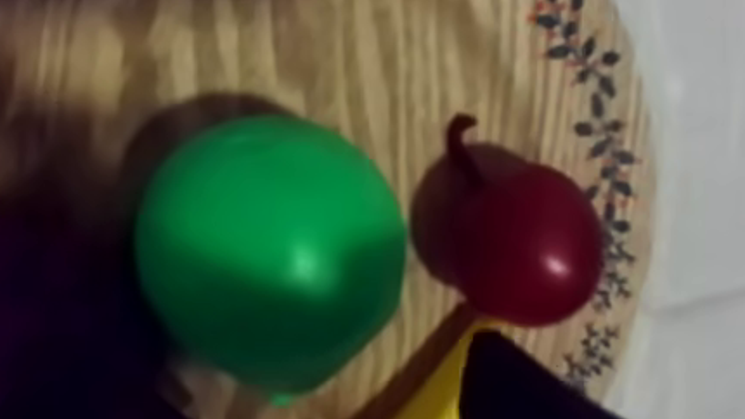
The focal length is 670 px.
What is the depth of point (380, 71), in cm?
20.7
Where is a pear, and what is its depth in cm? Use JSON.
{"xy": [267, 255], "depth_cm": 14.7}
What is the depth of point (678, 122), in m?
0.247
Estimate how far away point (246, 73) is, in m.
0.198
